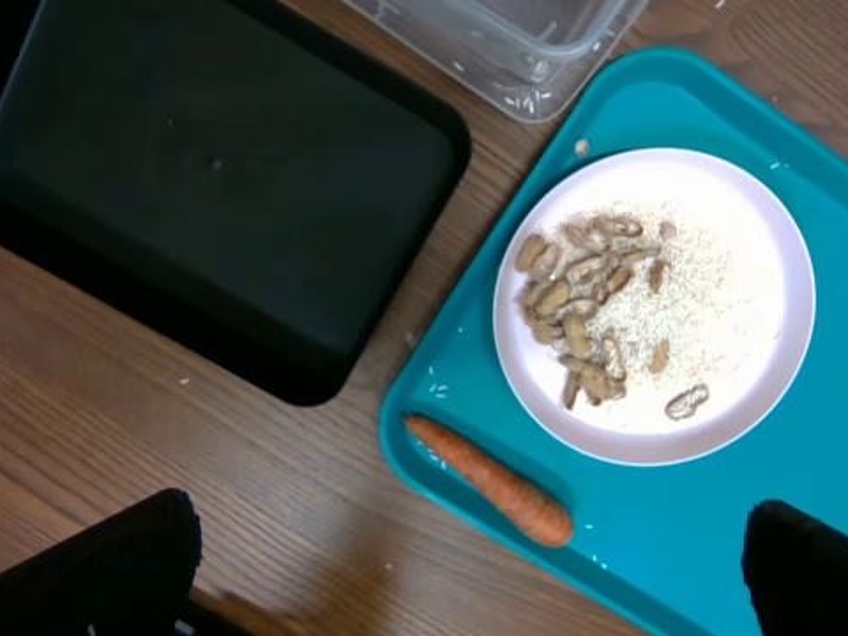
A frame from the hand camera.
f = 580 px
Find which of the black tray at (76, 223) and the carrot at (529, 506) is closer to the robot's fingertips. The carrot
In the wrist cam view, is the white plate at (666, 174) up or down from where the gripper points, and by how much (m)? Up by 0.002 metres
The white plate at (666, 174): still ahead of the fingertips after they advance 0.1 metres in the direction they face? (yes/no) Yes
Please say if the white plate at (666, 174) is on the left or right of the tool. Right
